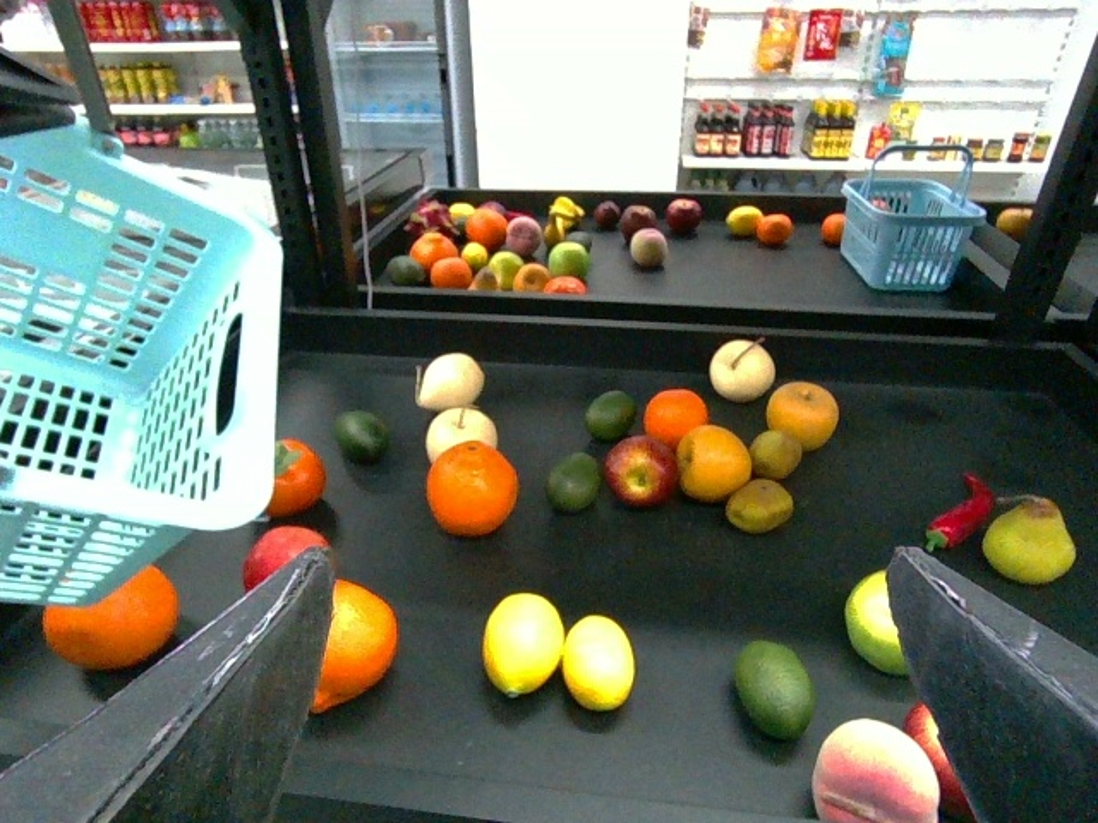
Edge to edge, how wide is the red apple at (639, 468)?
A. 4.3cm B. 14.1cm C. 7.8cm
C.
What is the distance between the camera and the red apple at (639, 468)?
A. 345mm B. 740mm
B.
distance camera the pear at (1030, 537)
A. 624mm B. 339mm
A.
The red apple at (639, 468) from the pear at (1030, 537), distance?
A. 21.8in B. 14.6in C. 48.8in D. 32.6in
B.
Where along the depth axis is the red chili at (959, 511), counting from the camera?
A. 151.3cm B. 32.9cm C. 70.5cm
C.
